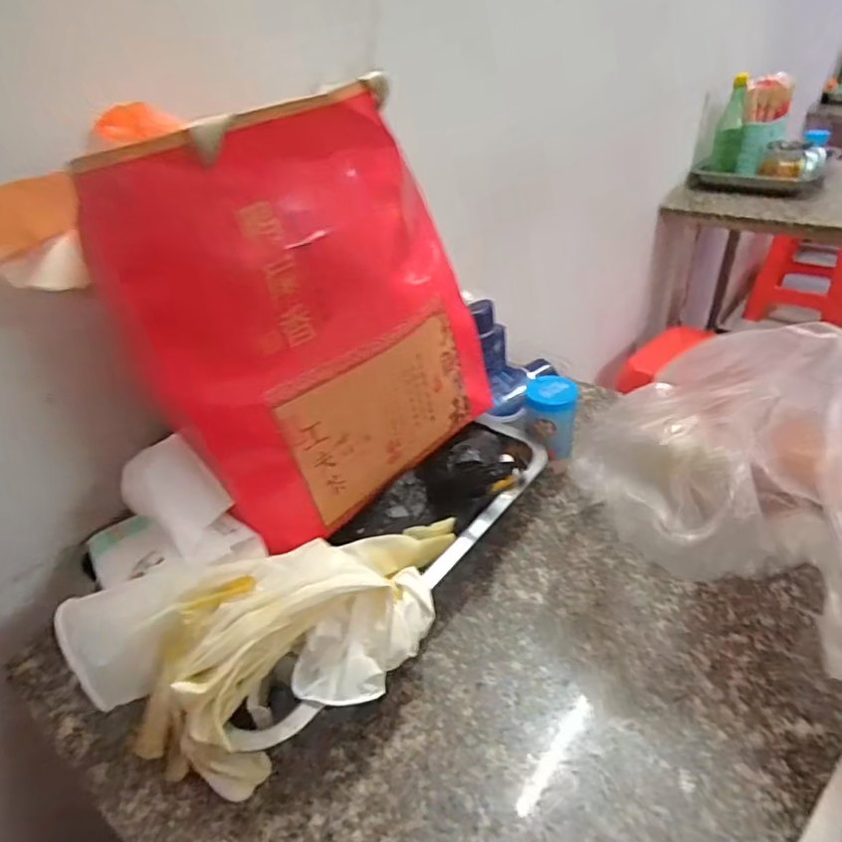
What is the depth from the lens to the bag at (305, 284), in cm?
39.9
